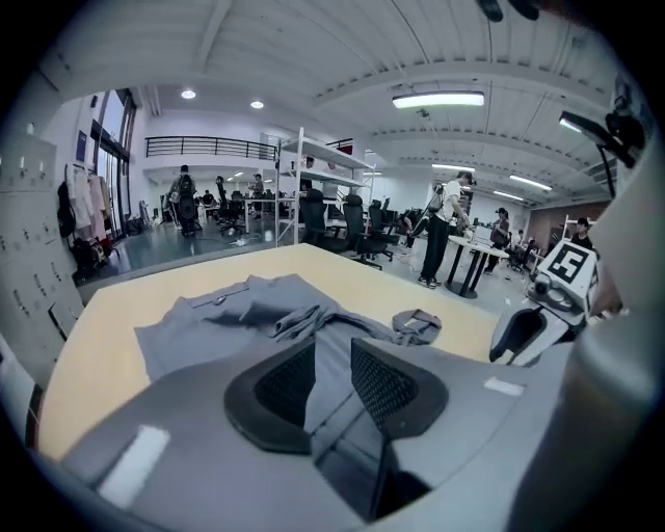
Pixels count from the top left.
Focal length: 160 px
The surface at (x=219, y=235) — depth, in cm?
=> 291.5 cm
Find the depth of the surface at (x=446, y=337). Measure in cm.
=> 28.7 cm
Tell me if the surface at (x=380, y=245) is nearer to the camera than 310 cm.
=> yes
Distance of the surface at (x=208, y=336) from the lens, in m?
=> 0.231 m
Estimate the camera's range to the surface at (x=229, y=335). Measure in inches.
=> 9.5 in
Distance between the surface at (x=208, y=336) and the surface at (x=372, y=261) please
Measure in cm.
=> 284.4 cm
